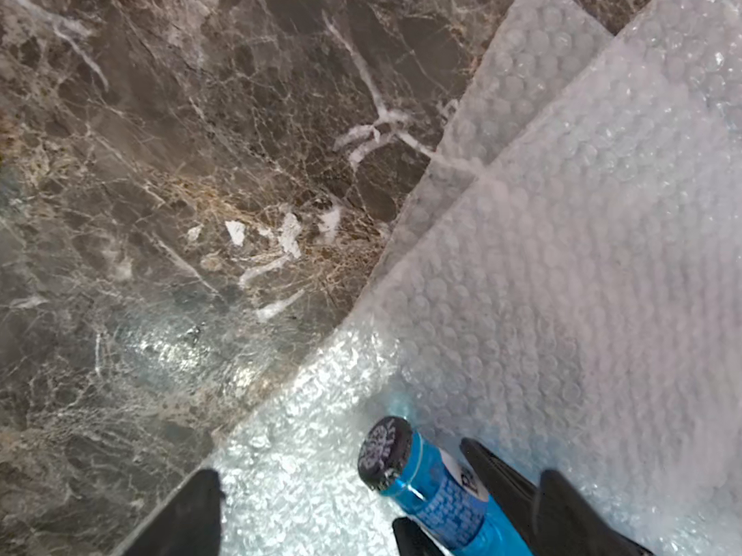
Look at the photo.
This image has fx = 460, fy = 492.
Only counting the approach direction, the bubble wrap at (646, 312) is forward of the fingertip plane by 13 cm.
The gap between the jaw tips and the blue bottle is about 9 cm.
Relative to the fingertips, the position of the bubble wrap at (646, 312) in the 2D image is higher.
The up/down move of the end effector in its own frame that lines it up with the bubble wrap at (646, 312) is 5 cm down.
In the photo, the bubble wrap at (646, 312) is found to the right of the gripper.
